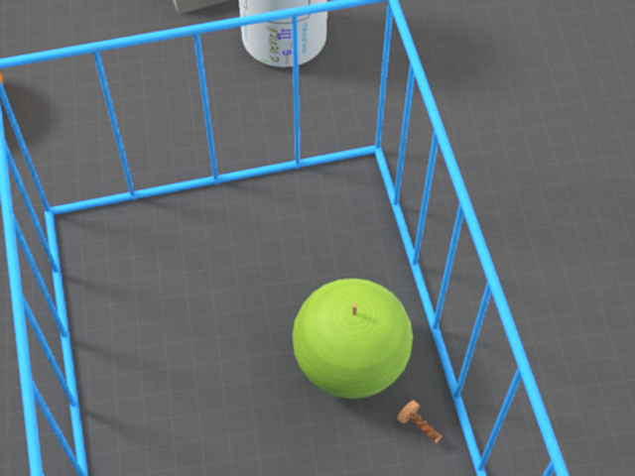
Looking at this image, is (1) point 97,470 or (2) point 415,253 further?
(2) point 415,253

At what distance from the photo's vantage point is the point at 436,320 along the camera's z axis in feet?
2.19

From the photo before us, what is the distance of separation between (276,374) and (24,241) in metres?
0.18

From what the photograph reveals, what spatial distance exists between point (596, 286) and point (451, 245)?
0.15 m

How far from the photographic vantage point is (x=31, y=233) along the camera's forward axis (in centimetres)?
71.8

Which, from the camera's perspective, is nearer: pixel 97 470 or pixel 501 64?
pixel 97 470

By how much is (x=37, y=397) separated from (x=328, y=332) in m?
0.17

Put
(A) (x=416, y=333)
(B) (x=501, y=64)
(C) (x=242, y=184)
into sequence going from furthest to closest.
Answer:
(B) (x=501, y=64) → (C) (x=242, y=184) → (A) (x=416, y=333)

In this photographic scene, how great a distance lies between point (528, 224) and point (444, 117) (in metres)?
0.10

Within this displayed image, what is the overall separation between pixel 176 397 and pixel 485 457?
0.19m

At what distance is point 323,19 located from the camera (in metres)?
0.77

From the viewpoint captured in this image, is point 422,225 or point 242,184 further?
point 242,184

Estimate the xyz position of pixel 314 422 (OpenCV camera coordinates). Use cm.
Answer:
(-0.2, 10.9, 65.3)

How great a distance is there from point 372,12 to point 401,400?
0.30 m

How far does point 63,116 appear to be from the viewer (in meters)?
0.77

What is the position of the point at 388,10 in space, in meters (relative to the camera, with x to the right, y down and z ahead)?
(0.040, -0.129, 0.628)

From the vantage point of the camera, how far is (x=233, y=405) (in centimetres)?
65.9

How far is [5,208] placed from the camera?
545 millimetres

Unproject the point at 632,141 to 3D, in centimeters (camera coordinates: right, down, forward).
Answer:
(21.5, -6.6, 75.7)

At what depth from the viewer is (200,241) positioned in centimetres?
71.5

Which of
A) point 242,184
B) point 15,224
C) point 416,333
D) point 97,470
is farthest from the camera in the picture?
point 242,184

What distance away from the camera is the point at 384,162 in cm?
74.1

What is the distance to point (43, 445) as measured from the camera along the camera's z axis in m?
0.65
